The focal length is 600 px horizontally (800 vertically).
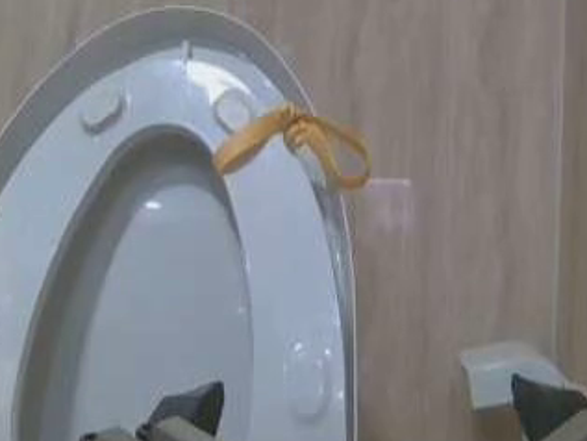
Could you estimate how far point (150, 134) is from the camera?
608 millimetres

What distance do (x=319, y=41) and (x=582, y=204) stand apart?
1.307ft

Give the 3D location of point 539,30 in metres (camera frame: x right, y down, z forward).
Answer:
(0.355, -0.206, 0.832)

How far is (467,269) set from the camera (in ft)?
2.699

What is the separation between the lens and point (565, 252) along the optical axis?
0.788 m

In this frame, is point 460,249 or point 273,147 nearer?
point 273,147

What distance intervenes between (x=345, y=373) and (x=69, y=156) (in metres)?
0.313

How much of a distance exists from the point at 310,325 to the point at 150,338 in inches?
6.85

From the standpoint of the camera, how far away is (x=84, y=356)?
1.961ft

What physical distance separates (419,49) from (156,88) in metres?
0.404

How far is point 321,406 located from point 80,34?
603mm

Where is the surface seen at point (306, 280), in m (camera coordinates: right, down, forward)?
(0.012, 0.040, 0.536)

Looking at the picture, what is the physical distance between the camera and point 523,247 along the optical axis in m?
0.815

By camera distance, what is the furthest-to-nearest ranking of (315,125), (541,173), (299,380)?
(541,173)
(315,125)
(299,380)

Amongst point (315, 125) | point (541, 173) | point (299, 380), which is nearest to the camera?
point (299, 380)

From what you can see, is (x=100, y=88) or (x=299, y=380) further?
(x=100, y=88)

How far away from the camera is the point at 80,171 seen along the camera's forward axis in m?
0.597

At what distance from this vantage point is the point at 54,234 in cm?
58.0

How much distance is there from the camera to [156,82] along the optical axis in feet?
2.030

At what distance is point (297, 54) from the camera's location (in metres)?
0.868

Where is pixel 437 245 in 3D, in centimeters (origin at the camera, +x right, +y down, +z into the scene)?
(20.4, 2.6, 83.0)

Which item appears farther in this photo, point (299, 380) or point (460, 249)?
point (460, 249)

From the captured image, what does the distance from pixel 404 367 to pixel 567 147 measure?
323mm
